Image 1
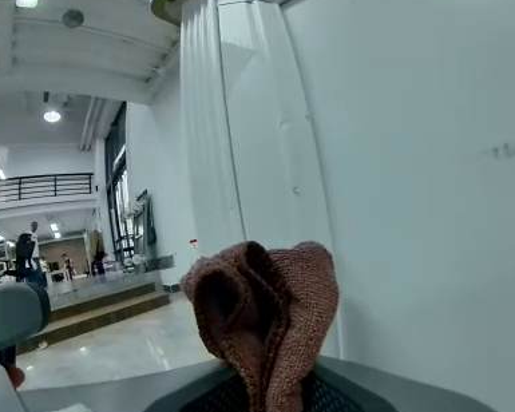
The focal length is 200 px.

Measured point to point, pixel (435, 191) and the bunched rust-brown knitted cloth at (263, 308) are 82 millimetres apart.
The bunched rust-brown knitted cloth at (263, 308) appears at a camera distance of 70 millimetres.
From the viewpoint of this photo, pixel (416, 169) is 68 millimetres away.
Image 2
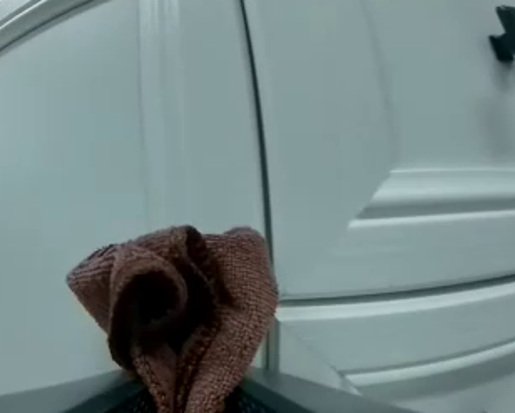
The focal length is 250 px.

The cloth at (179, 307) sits 70 millimetres from the camera.
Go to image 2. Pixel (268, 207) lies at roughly 101 millimetres from the camera.
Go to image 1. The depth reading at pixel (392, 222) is 74 millimetres.
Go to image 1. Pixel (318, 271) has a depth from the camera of 75 millimetres.
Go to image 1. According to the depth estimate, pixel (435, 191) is 63 millimetres from the camera.
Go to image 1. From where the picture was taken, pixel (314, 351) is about 62 millimetres away.
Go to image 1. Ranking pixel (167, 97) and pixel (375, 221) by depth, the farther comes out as pixel (167, 97).
